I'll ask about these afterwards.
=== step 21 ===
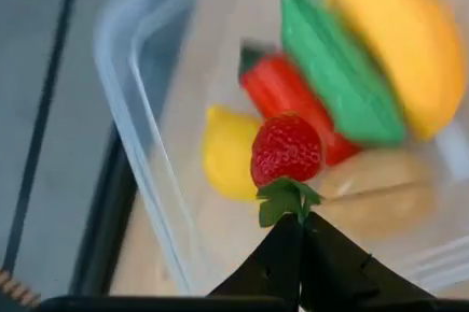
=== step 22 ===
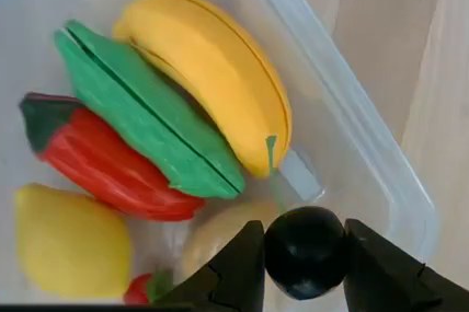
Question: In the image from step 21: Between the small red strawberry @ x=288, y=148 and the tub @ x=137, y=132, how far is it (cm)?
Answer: Close to 17.0 cm.

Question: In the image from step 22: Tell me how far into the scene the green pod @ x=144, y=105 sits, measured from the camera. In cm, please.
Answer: Around 14.2 cm.

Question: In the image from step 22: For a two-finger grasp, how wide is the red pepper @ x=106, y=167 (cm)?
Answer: Roughly 2.7 cm.

